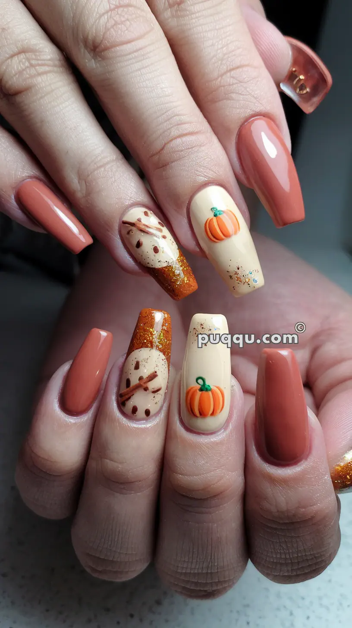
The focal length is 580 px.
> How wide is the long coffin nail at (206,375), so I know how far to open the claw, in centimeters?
1.1 cm.
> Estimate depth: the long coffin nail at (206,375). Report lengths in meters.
0.132 m.
